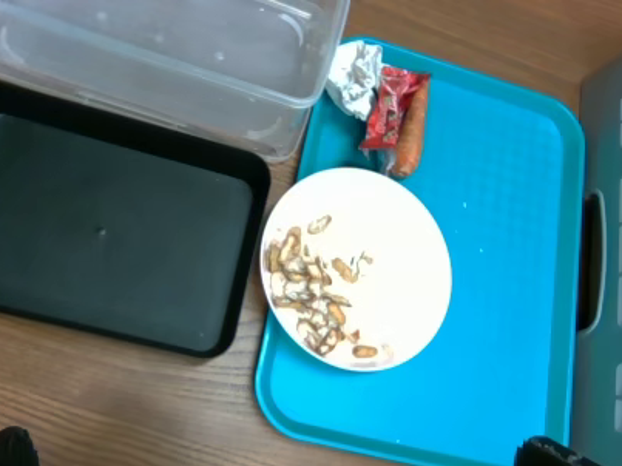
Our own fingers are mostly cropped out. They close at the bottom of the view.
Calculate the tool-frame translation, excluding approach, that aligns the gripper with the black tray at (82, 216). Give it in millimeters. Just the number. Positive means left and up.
(172, -72)
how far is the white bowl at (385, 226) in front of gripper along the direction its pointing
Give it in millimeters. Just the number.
380
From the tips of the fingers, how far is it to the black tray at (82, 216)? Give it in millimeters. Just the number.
396
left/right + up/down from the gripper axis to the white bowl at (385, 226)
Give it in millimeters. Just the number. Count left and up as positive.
(-101, -92)
